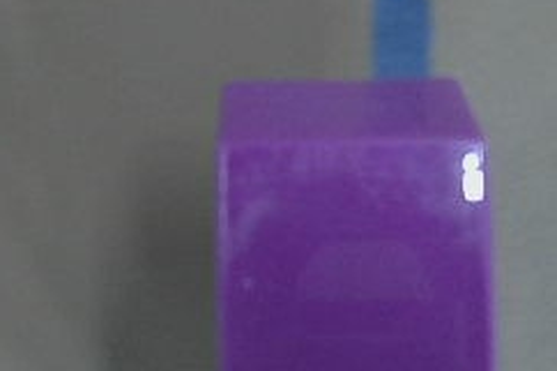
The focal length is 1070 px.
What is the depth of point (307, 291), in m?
0.121
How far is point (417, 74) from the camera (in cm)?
17.9
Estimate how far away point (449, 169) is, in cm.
12.1
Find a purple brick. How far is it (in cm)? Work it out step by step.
Pixel: (353, 208)
Endpoints: (222, 332), (491, 328)
Apparent span = sqrt((491 - 222)^2 + (332 - 328)^2) = 269 px
Real span ≈ 3.1 cm
Distance from the camera = focal length * real span / apparent span = 1070 * 3.1 / 269 = 12.3 cm
